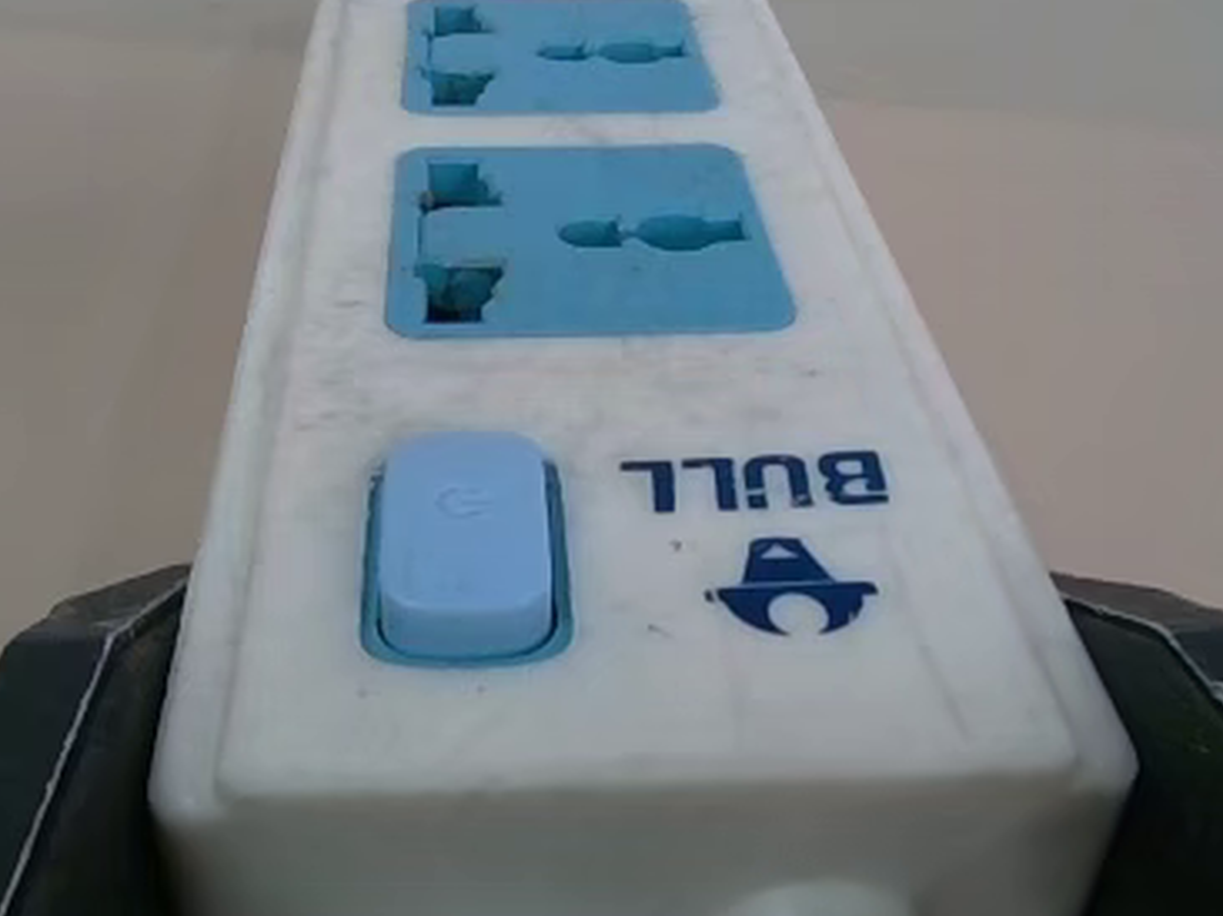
**How wide do my fingers need to spread to hold the blue switch near (x=456, y=546)?**
~1.2 cm

**Tell me the distance from the camera to the blue switch near (x=456, y=546).**
~7.9 cm

